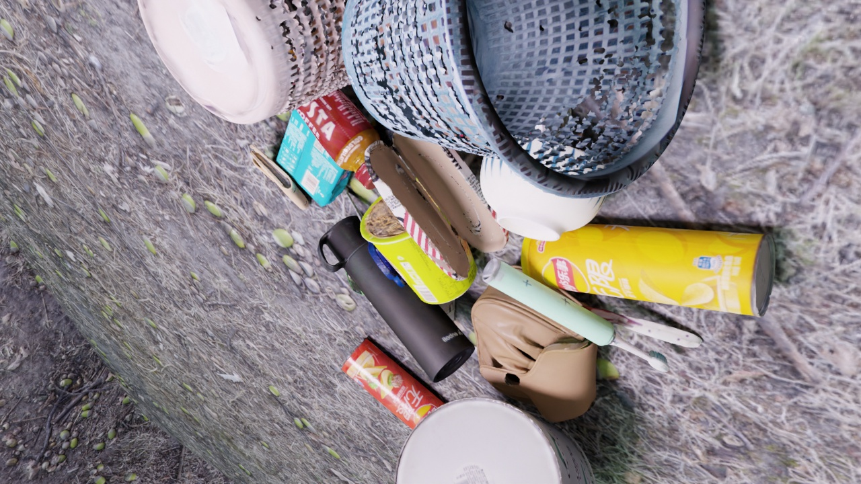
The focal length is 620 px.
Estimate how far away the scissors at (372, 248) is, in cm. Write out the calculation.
Edge pixels: (346, 193), (405, 286)
True span parallel to the image plane ~ 14.2 cm
Apparent span = sqrt((405 - 346)**2 + (286 - 193)**2) = 110 px
Depth = focal length * true span / apparent span = 620 * 14.2 / 110 = 80.0 cm
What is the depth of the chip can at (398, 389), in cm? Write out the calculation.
Edge pixels: (352, 352), (427, 414)
True span parallel to the image plane ~ 16.4 cm
Apparent span = sqrt((427 - 352)**2 + (414 - 352)**2) = 97 px
Depth = focal length * true span / apparent span = 620 * 16.4 / 97 = 104.8 cm
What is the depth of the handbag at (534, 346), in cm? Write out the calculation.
Edge pixels: (471, 321), (595, 391)
True span parallel to the image plane ~ 16.7 cm
Apparent span = sqrt((595 - 471)**2 + (391 - 321)**2) = 142 px
Depth = focal length * true span / apparent span = 620 * 16.7 / 142 = 72.9 cm
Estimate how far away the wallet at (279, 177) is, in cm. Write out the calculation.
Edge pixels: (249, 147), (309, 206)
True span parallel to the image plane ~ 11.5 cm
Apparent span = sqrt((309 - 249)**2 + (206 - 147)**2) = 84 px
Depth = focal length * true span / apparent span = 620 * 11.5 / 84 = 84.9 cm
